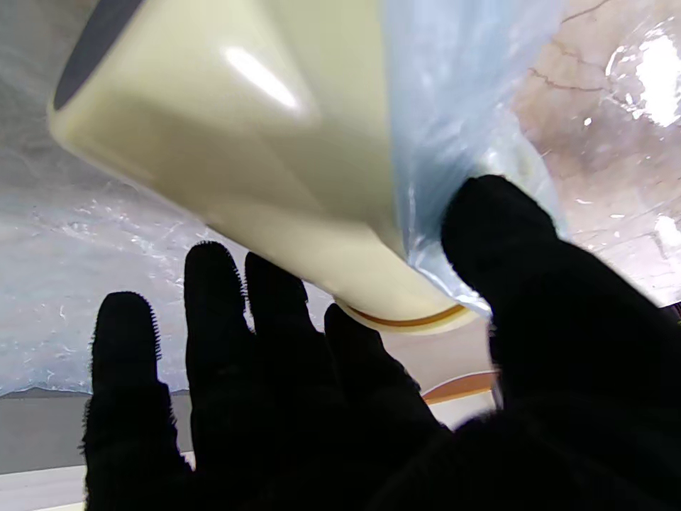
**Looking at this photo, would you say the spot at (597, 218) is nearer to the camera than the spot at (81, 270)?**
nope

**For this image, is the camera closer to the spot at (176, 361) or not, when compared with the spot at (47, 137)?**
nope

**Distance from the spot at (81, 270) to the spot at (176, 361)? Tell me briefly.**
21.1 cm or so.

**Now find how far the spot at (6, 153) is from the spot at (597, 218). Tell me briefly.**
Just about 36.2 cm.

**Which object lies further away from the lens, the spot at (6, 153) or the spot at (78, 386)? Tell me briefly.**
The spot at (78, 386) is deeper.

